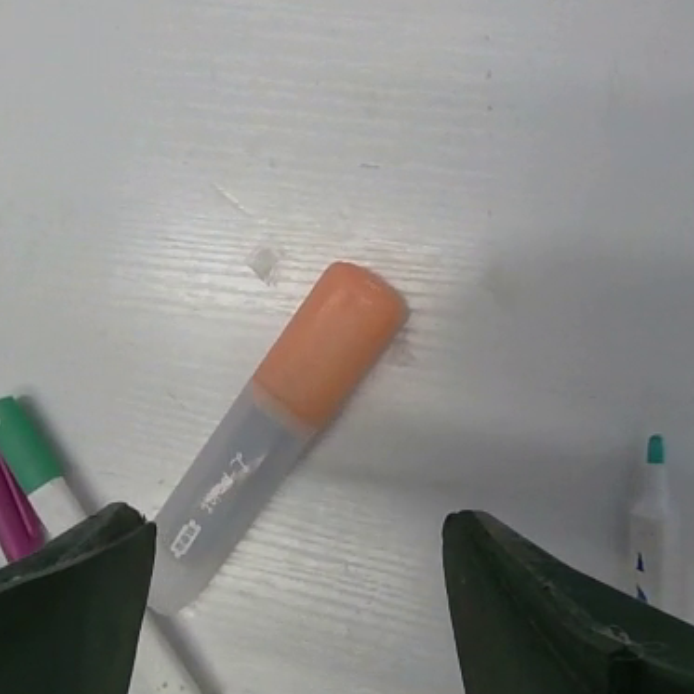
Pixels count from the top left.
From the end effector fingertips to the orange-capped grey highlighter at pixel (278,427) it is 5.4 centimetres.
